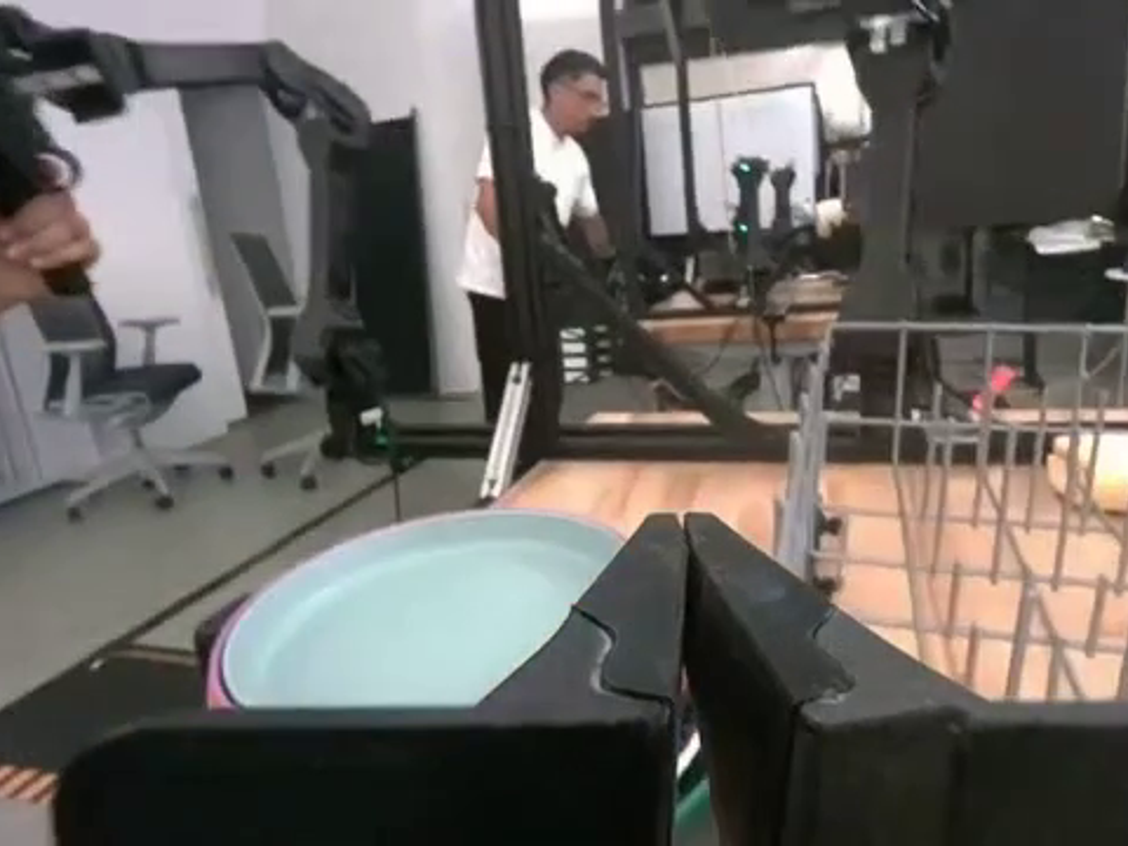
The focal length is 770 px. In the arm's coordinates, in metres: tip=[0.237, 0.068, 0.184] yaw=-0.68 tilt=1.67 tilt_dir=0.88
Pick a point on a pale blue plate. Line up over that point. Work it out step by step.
Pale blue plate: pixel (435, 616)
Where the gripper would land: below the picture
Gap right in the picture ≈ -0.115 m
Gap up in the picture ≈ 0.233 m
Picture right, in the arm's axes = (cos(yaw), sin(yaw)) = (cos(-0.68), sin(-0.68)) = (0.778, -0.629)
Picture up, in the arm's axes = (-sin(yaw), cos(yaw)) = (0.629, 0.778)
Move = gap right * picture right + gap up * picture up = -0.115 * (0.778, -0.629) + 0.233 * (0.629, 0.778) = (0.057, 0.254) m
New position = tip + move = (0.237, 0.068) + (0.057, 0.254) = (0.294, 0.322) m
Distance to move = sqrt(0.057^2 + 0.254^2) = 0.260 m
Lined up already (within 0.02 m)? 0.260 >= 0.02, so no
